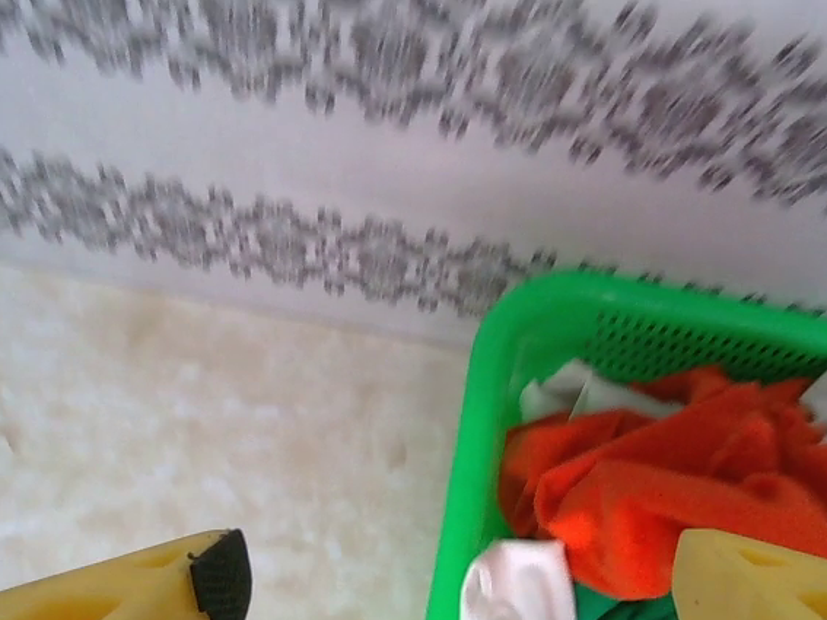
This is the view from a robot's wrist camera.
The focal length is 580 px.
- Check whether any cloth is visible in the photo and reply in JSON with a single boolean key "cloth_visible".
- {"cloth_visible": true}
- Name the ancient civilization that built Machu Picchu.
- The Inca
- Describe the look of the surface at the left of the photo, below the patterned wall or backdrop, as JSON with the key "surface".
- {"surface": "mottled beige, stone-like surface"}
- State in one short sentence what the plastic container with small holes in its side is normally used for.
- It is normally used for holding or carrying items such as laundry.
- Is the orange-red t-shirt at x=693, y=482 right of the gripper or left of it? Reply in plain English.
- Going by the photo, right.
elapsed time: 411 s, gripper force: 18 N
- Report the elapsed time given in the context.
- 411 s
- What about the green basket at x=471, y=423, within 410 mm of the jaw tips? Write 1 for yes and 0 for no.
- 1
